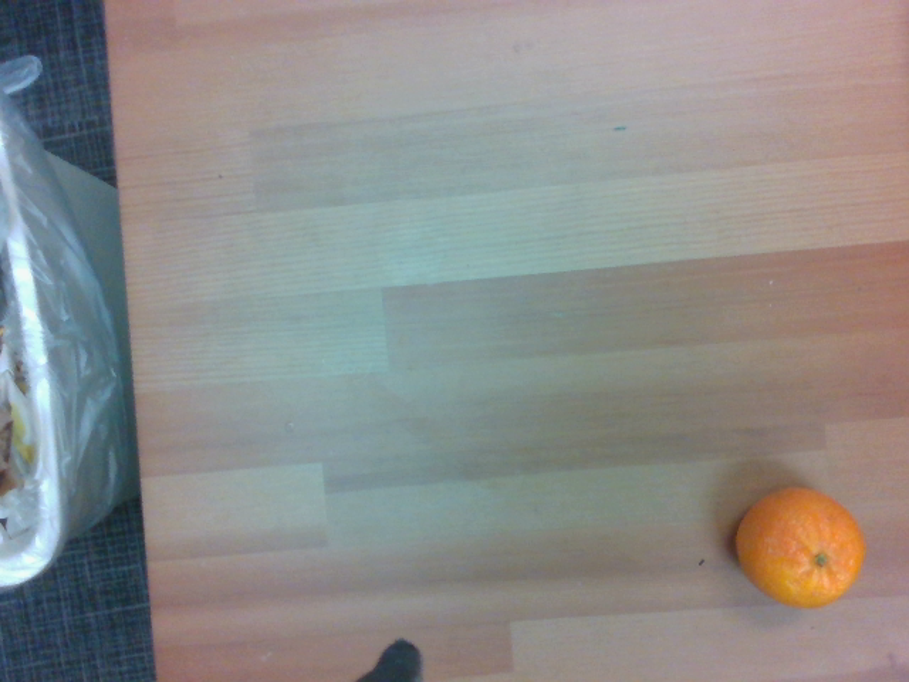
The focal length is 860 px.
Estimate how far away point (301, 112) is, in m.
0.431
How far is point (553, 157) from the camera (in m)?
0.429
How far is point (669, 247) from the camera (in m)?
0.429
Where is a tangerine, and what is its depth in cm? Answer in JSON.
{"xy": [800, 546], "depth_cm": 38.5}
